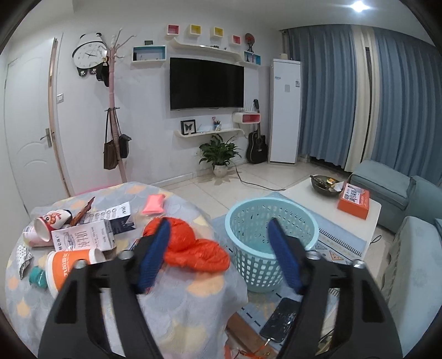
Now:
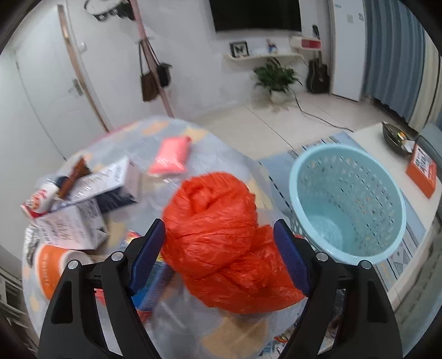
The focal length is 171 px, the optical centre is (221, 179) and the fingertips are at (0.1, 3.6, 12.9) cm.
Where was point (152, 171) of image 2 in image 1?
[143, 212]
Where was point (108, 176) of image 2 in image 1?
[116, 211]
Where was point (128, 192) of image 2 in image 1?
[131, 221]
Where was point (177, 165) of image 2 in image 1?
[160, 208]
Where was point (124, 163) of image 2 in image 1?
[127, 204]
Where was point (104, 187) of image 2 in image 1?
[114, 216]
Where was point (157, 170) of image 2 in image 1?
[147, 212]
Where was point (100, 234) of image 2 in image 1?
[113, 243]
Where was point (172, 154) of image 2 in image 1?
[156, 203]
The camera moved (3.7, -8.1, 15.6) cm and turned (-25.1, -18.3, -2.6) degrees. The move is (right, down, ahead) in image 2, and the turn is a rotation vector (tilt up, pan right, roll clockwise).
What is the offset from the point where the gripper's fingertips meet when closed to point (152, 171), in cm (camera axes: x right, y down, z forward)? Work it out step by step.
Match in image 1: (143, 212)
Lens distortion: too large to triangulate
Estimated depth ≈ 20.4 cm
Right of the camera ≈ -8.8 cm
Down from the camera ≈ -1.0 cm
From the fingertips = (right, down, depth) − fingertips = (-8.8, -1.0, 20.4) − (0.1, 3.6, 12.9) = (-8.9, -4.6, 7.5) cm
Would closing now pinch that exact spot? no
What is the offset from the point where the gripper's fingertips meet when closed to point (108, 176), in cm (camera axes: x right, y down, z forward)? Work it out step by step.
Match in image 1: (116, 211)
Lens distortion: large, but it has little effect on this depth
With the camera's turn undone = (116, 211) rotated by (25.1, 18.3, 2.6) degrees = (180, 132)
Disparity in x = 180 − 108 = 72 px
Pixels from centre = 180 − 221 = -41 px
Depth = (focal length × move right − pixels from centre × move ahead) / disparity = (171 × 3.7 − (-41) × 15.6) / 72 = (632.7 − (-639.6)) / 72 = 1272.3 / 72 = 17.7 cm
Right of the camera ≈ -13.9 cm
Down from the camera ≈ -0.4 cm
From the fingertips = (right, down, depth) − fingertips = (-13.9, -0.4, 17.7) − (0.1, 3.6, 12.9) = (-14.0, -4.0, 4.8) cm
Would closing now pinch that exact spot? no
